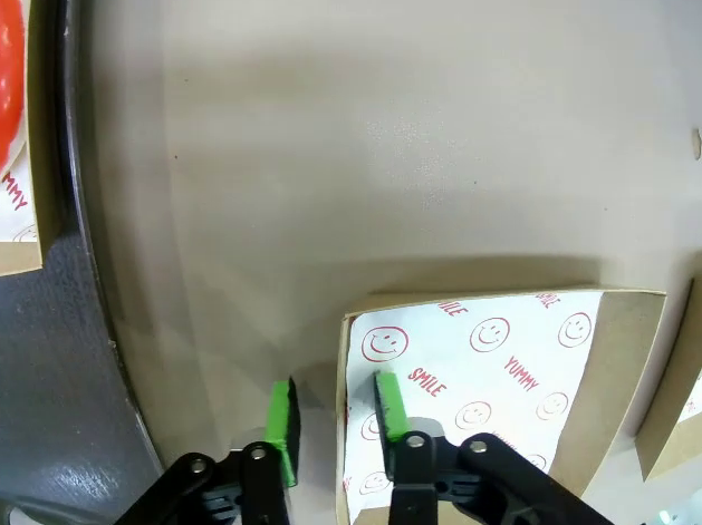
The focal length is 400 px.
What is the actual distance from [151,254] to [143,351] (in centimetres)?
4.4

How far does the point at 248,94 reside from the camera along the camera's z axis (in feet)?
0.41

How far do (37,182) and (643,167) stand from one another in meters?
0.23

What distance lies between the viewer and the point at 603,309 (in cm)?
16.2

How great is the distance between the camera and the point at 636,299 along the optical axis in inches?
5.69

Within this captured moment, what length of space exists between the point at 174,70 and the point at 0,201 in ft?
0.26

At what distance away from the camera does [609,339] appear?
0.16m

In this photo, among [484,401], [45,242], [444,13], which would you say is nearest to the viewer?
[45,242]

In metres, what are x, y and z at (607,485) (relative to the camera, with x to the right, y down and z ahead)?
(0.196, 0.167, 0.230)

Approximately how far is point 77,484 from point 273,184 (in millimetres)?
207

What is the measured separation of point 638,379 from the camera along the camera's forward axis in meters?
0.14

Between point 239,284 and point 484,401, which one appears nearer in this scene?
point 239,284

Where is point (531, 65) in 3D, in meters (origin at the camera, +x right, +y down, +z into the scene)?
(0.068, -0.074, 0.129)

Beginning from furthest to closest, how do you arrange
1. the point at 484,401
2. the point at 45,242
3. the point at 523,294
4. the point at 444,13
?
the point at 484,401 → the point at 523,294 → the point at 444,13 → the point at 45,242

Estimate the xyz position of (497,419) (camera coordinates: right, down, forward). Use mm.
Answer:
(72, 77, 179)

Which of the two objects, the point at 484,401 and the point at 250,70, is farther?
the point at 484,401

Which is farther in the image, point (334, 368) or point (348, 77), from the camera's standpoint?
point (334, 368)

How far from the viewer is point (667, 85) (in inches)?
5.28

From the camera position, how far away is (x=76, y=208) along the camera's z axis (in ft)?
0.36

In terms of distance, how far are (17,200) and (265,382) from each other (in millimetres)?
123

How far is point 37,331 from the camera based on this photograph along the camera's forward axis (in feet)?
0.45

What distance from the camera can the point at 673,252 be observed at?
0.539 feet

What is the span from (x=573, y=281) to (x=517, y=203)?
1.92 inches
